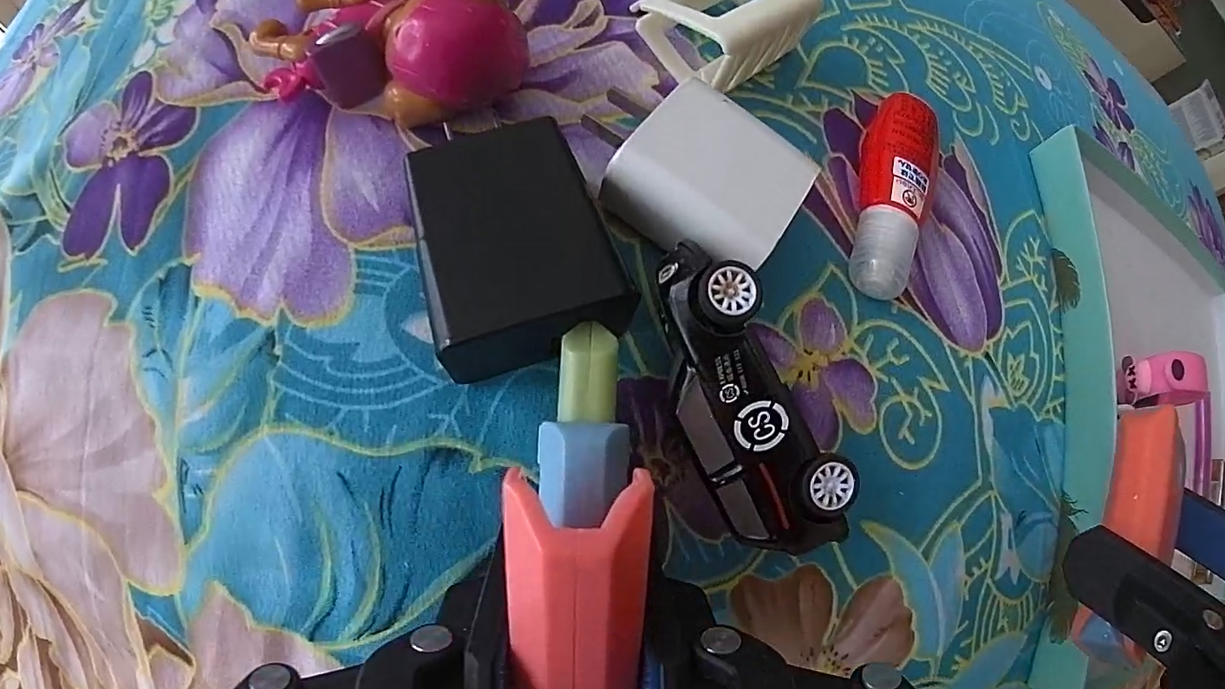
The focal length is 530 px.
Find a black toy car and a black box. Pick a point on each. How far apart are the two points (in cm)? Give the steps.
Black toy car: pixel (759, 404), depth ≈ 9.9 cm
Black box: pixel (517, 248), depth ≈ 10.1 cm
Difference in the image plane ≈ 5.6 cm
Depth difference = 10.1 − 9.9 = 0.2 cm
Total distance = √(difference in the image plane² + depth difference²) = √(5.6² + 0.2²) = 5.6 cm
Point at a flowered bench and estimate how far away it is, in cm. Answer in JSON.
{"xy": [127, 482], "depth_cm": 11.4}
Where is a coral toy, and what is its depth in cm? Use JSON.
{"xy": [577, 620], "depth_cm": 7.3}
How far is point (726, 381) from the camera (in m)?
0.10
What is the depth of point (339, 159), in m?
0.13
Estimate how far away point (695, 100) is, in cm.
11.2
